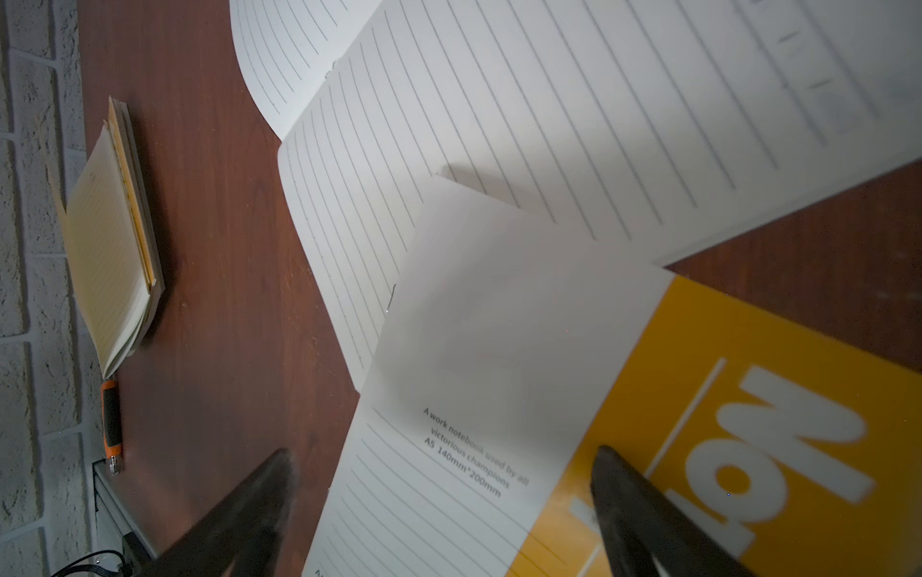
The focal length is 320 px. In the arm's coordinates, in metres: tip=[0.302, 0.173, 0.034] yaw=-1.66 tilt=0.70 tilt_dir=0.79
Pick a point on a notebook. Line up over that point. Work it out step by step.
Notebook: at (661, 123)
Spot straight below the gripper: (489, 432)
Offset right in the picture ≈ 0.049 m
Offset up in the picture ≈ 0.090 m
Picture right, in the arm's axes = (cos(yaw), sin(yaw)) = (cos(-1.66), sin(-1.66)) = (-0.089, -0.996)
Picture up, in the arm's axes = (-sin(yaw), cos(yaw)) = (0.996, -0.089)
Move = offset right × picture right + offset up × picture up = 0.049 × (-0.089, -0.996) + 0.090 × (0.996, -0.089) = (0.085, -0.057) m
Goal = tip + move = (0.302, 0.173) + (0.085, -0.057) = (0.387, 0.116) m
Length of the move = √(0.085² + (-0.057)²) = 0.102 m
Already lined up (within 0.02 m)? 0.102 ≥ 0.02, so no
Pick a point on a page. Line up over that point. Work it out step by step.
Page: at (293, 37)
Spot straight below the gripper: (489, 432)
Offset right in the picture ≈ -0.105 m
Offset up in the picture ≈ 0.161 m
Picture right, in the arm's axes = (cos(yaw), sin(yaw)) = (cos(-1.66), sin(-1.66)) = (-0.089, -0.996)
Picture up, in the arm's axes = (-sin(yaw), cos(yaw)) = (0.996, -0.089)
Move = offset right × picture right + offset up × picture up = -0.105 × (-0.089, -0.996) + 0.161 × (0.996, -0.089) = (0.170, 0.090) m
Goal = tip + move = (0.302, 0.173) + (0.170, 0.090) = (0.472, 0.263) m
Length of the move = √(0.170² + 0.090²) = 0.192 m
Already lined up (within 0.02 m)? 0.192 ≥ 0.02, so no
